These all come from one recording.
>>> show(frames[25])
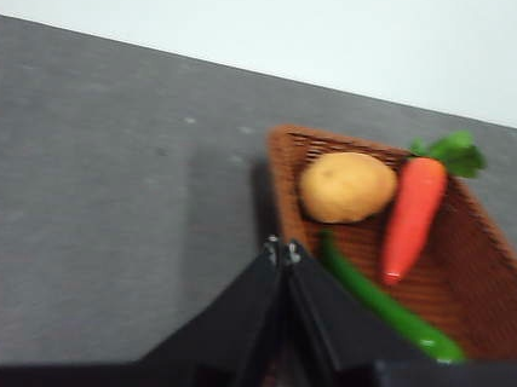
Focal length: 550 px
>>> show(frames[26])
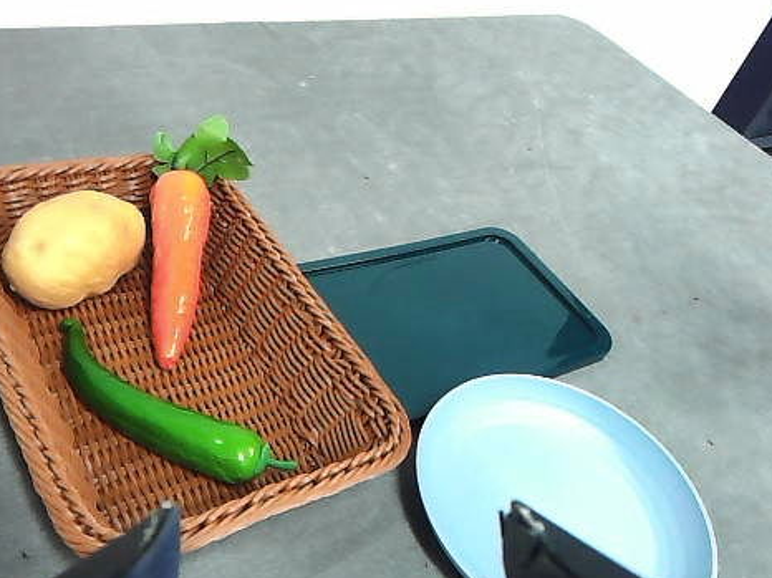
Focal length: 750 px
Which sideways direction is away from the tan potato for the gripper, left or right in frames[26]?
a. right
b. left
a
